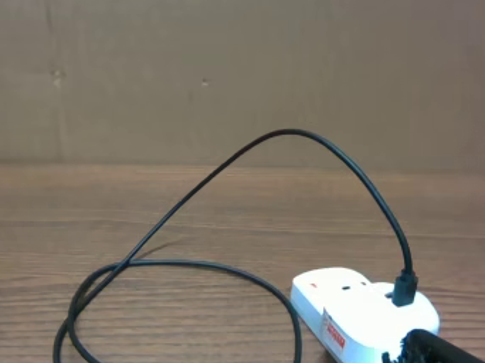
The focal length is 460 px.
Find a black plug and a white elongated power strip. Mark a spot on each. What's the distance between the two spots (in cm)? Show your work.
Black plug: pixel (406, 282), depth ≈ 28.5 cm
White elongated power strip: pixel (359, 325), depth ≈ 28.4 cm
Gap in the image plane ≈ 4.0 cm
Depth gap = 28.5 - 28.4 = 0.1 cm
Total distance = √(gap in the image plane² + depth gap²) = √(4.0² + 0.1²) = 4.0 cm
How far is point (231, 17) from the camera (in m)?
0.555
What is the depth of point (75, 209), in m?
0.520
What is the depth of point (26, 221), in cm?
49.7
